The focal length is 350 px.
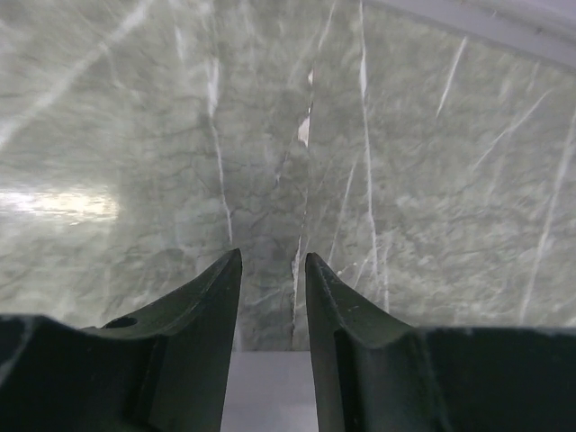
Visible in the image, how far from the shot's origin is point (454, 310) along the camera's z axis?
271mm

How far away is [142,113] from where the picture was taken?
0.185 m

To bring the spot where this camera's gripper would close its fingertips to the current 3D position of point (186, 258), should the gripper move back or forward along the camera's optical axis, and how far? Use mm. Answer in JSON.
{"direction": "forward", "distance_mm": 48}

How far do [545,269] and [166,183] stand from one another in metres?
0.323

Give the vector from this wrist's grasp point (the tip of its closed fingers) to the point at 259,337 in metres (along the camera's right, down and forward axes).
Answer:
(-0.011, 0.055, 0.066)

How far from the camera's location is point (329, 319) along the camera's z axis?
0.266 ft

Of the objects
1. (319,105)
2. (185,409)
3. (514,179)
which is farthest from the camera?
(514,179)

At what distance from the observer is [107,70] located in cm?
17.8

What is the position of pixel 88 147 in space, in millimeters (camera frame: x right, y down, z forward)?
(-100, -36, 177)

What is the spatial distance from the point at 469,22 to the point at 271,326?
0.862ft

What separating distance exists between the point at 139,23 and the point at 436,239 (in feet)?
0.771

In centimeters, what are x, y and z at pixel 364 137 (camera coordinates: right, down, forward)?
(5.2, -5.4, 23.4)

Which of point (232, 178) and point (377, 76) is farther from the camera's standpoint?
point (377, 76)

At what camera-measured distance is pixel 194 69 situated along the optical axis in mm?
193

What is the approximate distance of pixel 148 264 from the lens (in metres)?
0.190

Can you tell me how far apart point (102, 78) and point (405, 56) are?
192 mm

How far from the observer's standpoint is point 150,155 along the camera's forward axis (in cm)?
18.7

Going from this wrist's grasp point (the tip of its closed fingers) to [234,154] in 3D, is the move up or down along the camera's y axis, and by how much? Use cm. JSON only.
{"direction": "up", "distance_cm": 5.5}

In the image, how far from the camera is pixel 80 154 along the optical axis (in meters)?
0.175

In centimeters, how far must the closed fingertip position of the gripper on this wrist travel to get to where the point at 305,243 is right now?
7.5

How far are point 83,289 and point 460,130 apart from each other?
0.270m

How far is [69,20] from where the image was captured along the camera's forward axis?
0.171 meters

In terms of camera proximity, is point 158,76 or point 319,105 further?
point 319,105

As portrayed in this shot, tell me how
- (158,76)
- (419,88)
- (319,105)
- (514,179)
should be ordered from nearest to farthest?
(158,76) → (319,105) → (419,88) → (514,179)

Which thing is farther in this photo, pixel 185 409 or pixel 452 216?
pixel 452 216

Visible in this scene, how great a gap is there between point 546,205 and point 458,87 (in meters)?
0.138

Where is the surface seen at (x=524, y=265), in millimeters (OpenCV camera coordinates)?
(203, 40, 297)
